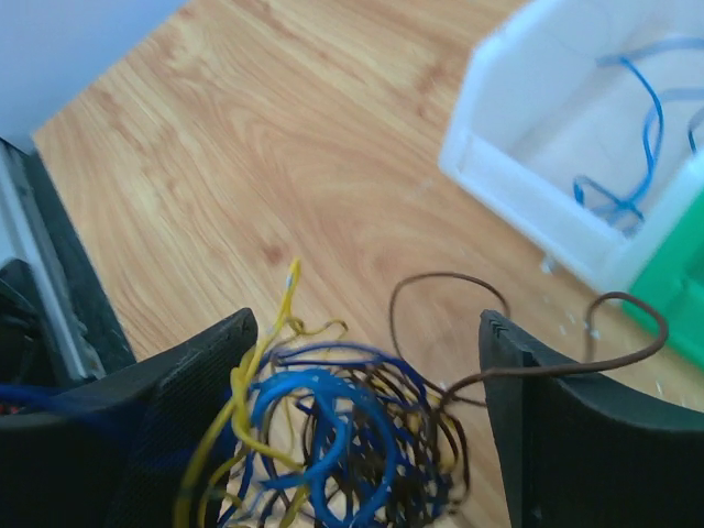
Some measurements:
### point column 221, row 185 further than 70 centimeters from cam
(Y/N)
N

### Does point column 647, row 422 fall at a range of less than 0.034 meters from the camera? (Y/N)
N

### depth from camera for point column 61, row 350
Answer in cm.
35.8 centimeters

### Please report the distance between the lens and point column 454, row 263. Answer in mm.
268 millimeters

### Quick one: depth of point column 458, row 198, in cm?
28.6 centimeters

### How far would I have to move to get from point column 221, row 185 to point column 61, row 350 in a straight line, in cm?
16.7 centimeters

